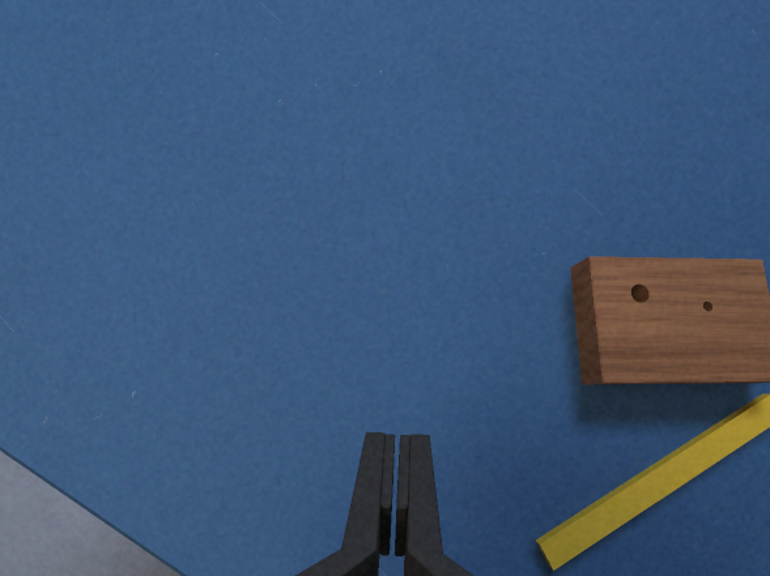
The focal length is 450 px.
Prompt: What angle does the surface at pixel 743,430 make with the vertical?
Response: About 90°.

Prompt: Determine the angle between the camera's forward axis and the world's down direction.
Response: About 13°.

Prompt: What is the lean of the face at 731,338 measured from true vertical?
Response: About 90°.

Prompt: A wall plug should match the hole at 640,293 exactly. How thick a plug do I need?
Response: About 7 mm.

